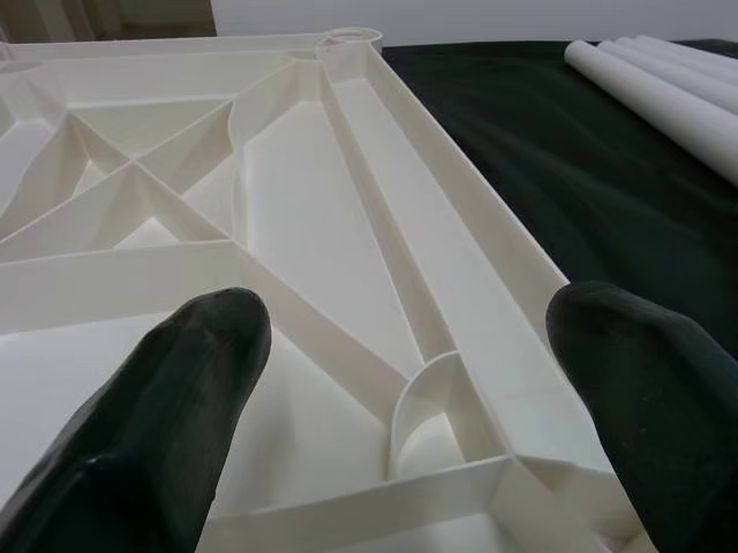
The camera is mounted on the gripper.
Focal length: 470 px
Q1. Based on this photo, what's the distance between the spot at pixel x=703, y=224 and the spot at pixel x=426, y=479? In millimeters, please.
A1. roughly 237 millimetres

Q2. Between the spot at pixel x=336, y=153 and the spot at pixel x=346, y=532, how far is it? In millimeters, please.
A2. roughly 238 millimetres

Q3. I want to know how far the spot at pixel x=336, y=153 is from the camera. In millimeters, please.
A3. roughly 303 millimetres

